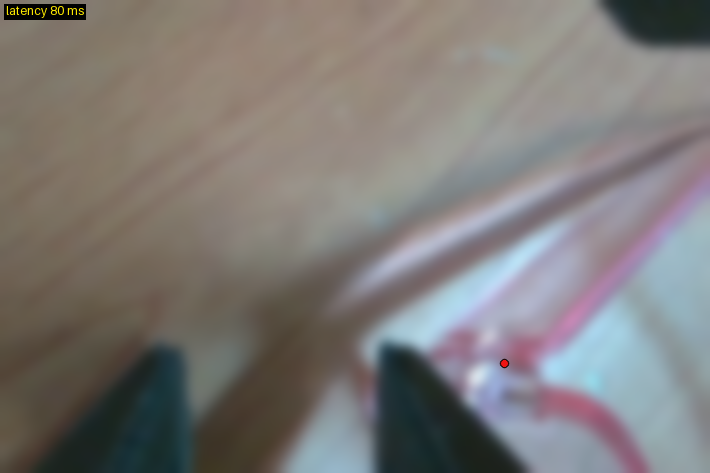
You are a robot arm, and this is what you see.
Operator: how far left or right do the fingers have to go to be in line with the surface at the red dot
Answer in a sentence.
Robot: Laterally, the surface at the red dot lies away from the gripper tips by 38 mm right.
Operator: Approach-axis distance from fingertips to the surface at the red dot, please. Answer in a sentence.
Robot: The gripper's remaining advance to be level with the surface at the red dot is 19 mm.
